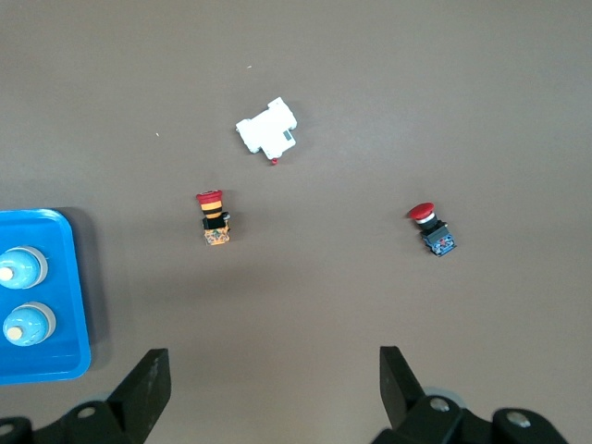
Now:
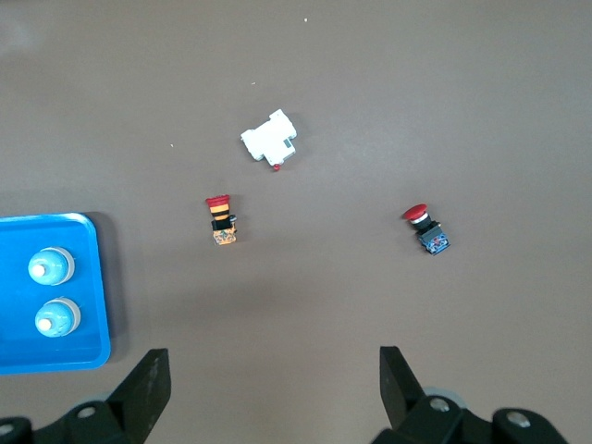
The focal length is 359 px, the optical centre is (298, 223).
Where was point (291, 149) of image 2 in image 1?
[292, 142]
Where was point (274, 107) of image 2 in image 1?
[272, 95]
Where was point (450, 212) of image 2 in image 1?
[457, 211]
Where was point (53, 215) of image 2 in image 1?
[21, 212]
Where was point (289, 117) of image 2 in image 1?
[289, 105]
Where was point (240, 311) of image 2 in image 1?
[233, 314]
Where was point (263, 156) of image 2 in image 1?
[260, 149]
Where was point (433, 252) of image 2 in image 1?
[438, 253]
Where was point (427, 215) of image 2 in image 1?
[434, 215]
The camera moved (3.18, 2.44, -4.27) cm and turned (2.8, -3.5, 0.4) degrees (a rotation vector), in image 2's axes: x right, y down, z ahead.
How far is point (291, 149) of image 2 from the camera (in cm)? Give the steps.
Same point in image 1: (292, 142)
Lens distortion: small
Without the rotation = (292, 142) rotated by (-2.8, 3.5, -0.4) degrees = (313, 160)
Shift in x = 313 - 291 = 22 px
Pixels from centre = 313 - 298 = 15 px
Depth = (focal length × move right - pixels from centre × move ahead) / shift = (359 × 3.18 - 15 × (-4.27)) / 22 = (1141.62 - (-64.05)) / 22 = 1205.67 / 22 = 54.8 cm
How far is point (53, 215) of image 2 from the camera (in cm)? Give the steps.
Same point in image 1: (21, 212)
Lens distortion: small
Without the rotation = (21, 212) rotated by (-2.8, 3.5, -0.4) degrees = (54, 231)
Shift in y = 231 - 215 = 16 px
Pixels from centre = 231 - 223 = 8 px
Depth = (focal length × move down - pixels from centre × move ahead) / shift = (359 × 2.44 - 8 × (-4.27)) / 16 = (875.96 - (-34.16)) / 16 = 910.12 / 16 = 56.9 cm
